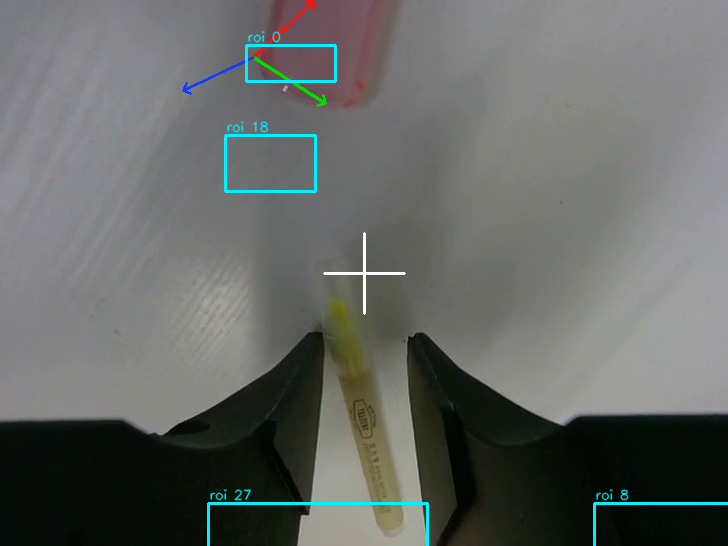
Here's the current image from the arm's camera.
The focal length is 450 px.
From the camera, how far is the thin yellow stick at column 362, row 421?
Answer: Seen from the camera, the thin yellow stick at column 362, row 421 lies at a depth of 16.0 cm.
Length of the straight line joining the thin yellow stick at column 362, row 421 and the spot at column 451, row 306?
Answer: Measured point to point, the thin yellow stick at column 362, row 421 and the spot at column 451, row 306 are 5.2 cm apart.
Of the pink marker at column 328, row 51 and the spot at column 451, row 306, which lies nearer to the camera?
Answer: Of the pink marker at column 328, row 51 and the spot at column 451, row 306, the lower depth value goes to the pink marker at column 328, row 51.
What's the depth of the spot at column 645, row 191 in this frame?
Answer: The distance from the camera to the spot at column 645, row 191 is 14.9 cm.
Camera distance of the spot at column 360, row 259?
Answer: The distance from the camera to the spot at column 360, row 259 comes out to 14.2 cm.
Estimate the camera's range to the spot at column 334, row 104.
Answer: The estimated depth of the spot at column 334, row 104 from the camera is 12.3 cm.
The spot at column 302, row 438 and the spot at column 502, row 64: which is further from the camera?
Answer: Between the spot at column 302, row 438 and the spot at column 502, row 64, the greater distance from the camera belongs to the spot at column 502, row 64.
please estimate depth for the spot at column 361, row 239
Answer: Along the camera's viewing axis, the spot at column 361, row 239 is 14.0 cm out.
